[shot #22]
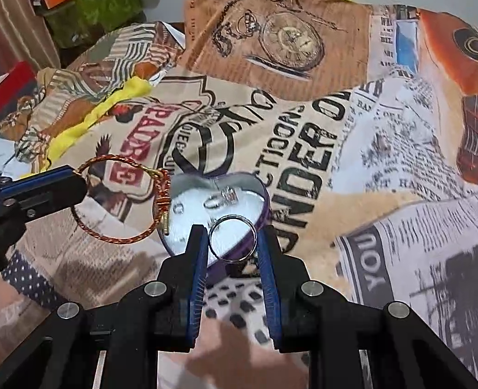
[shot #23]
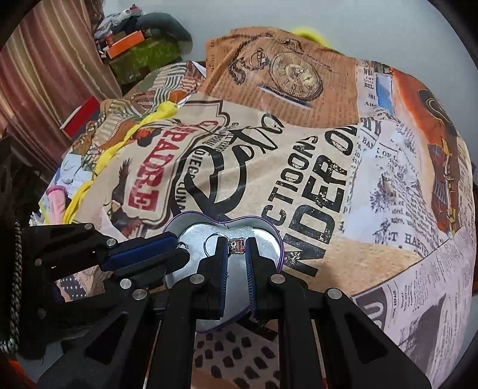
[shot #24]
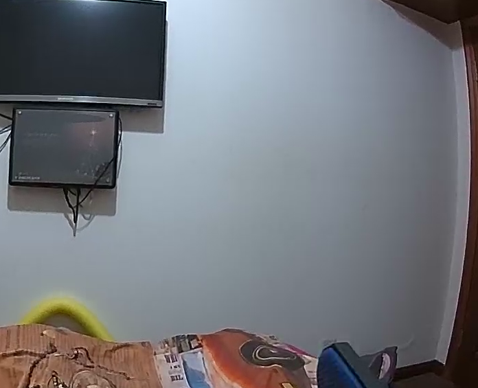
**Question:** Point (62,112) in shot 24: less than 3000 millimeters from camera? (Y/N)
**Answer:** Y.

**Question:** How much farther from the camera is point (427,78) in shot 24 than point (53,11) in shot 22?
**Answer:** 1102 millimeters.

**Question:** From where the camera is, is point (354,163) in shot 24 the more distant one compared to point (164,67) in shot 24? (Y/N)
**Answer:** Y.

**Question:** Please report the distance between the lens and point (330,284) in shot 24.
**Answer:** 1932 millimeters.

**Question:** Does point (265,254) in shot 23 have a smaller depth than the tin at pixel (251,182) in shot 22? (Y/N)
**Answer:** Y.

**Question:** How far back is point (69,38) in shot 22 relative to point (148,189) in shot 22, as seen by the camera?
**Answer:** 957 millimeters.

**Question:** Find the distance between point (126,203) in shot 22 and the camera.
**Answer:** 292 millimeters.

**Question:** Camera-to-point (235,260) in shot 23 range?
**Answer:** 132 millimeters.

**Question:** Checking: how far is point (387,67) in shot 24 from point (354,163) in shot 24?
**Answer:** 564 millimeters.

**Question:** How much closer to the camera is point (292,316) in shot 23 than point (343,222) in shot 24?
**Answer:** 1891 millimeters.

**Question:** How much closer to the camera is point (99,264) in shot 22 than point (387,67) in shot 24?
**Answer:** 1802 millimeters.

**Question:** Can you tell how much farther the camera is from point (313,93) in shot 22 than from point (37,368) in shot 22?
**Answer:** 398 millimeters.

